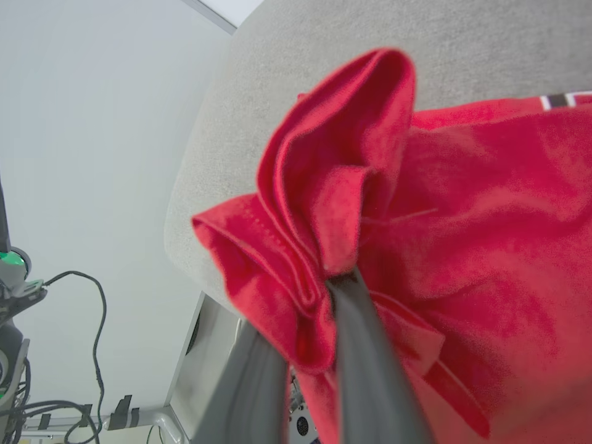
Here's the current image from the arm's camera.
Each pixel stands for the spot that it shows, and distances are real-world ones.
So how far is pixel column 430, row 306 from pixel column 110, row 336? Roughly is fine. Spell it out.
one hundred twenty-three centimetres

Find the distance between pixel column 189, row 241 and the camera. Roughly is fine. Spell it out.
forty-four centimetres

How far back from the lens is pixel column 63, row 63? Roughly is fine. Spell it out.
seventy-seven centimetres

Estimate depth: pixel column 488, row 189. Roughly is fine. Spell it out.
twelve centimetres

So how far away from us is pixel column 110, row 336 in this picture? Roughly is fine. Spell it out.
one hundred six centimetres

